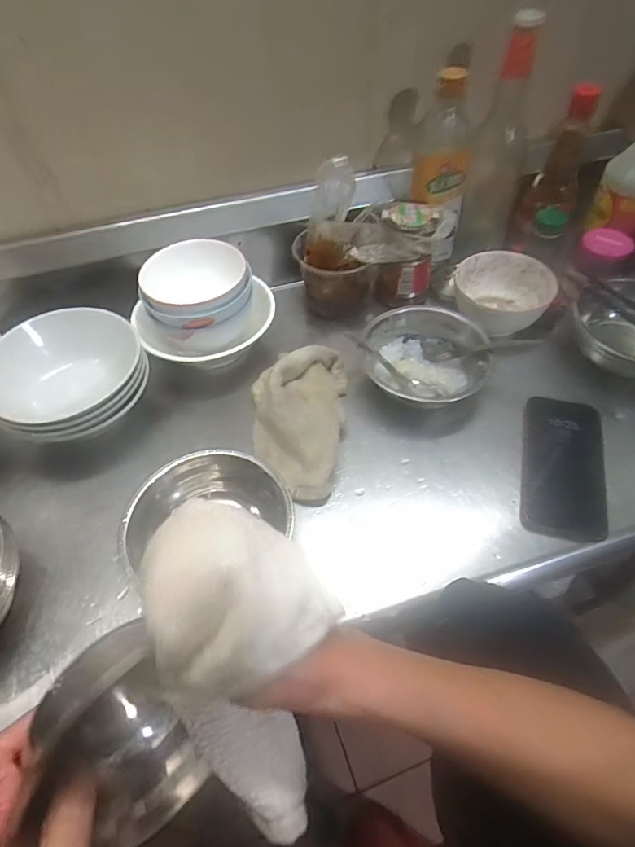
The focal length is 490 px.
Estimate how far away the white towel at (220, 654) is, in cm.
26.7
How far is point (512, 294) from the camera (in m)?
0.607
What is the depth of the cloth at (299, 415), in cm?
53.3
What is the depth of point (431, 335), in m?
0.543
